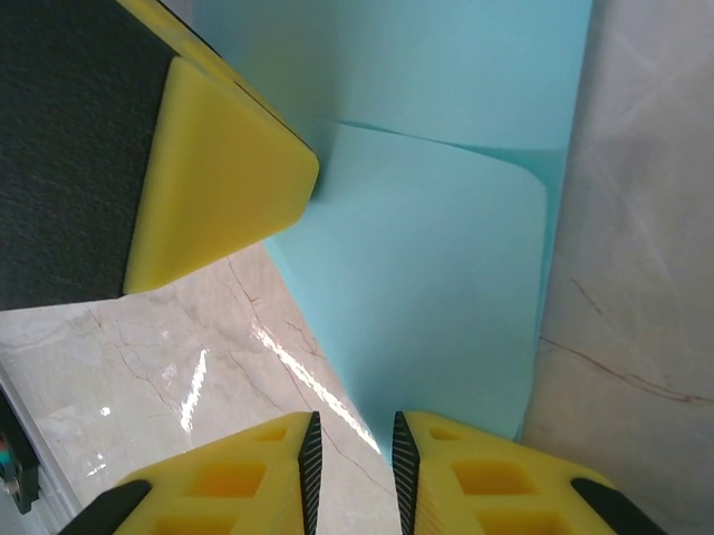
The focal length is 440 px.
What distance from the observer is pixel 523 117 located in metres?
0.067

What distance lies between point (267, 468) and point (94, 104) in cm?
5.6

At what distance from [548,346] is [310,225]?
0.179ft

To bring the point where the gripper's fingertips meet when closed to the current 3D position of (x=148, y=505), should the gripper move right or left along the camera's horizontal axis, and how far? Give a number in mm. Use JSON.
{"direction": "left", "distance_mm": 28}

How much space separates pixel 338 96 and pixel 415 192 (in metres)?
0.026

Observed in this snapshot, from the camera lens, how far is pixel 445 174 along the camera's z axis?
0.076m

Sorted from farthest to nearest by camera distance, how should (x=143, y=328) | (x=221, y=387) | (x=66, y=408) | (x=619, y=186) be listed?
1. (x=66, y=408)
2. (x=143, y=328)
3. (x=221, y=387)
4. (x=619, y=186)

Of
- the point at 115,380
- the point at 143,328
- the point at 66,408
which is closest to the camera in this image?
the point at 143,328

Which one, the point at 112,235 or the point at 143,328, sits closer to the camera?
the point at 112,235

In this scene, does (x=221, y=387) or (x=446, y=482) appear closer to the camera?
(x=446, y=482)

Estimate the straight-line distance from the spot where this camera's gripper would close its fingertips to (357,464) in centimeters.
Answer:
1.8

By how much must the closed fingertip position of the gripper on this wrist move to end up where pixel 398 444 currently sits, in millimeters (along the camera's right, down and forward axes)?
(8, -1, -7)

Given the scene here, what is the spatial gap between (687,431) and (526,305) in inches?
1.09

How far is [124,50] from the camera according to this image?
52 millimetres

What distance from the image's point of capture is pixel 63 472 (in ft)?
0.909

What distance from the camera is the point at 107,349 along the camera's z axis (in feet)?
0.621

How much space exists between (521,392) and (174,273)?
0.062m

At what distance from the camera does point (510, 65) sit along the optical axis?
2.62 inches

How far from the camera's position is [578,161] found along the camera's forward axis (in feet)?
0.208

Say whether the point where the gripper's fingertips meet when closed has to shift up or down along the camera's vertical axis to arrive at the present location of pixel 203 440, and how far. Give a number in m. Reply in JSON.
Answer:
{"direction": "down", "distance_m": 0.025}

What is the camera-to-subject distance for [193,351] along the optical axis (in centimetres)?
14.3

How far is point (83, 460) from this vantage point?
245mm

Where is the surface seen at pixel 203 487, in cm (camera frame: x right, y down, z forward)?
(-2.3, 3.4, 6.7)

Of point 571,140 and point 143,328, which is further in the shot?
point 143,328

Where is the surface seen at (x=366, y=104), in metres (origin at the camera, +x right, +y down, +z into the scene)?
(0.003, -0.032, 0.084)

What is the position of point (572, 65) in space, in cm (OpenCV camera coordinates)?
(3.1, -2.9, 6.1)
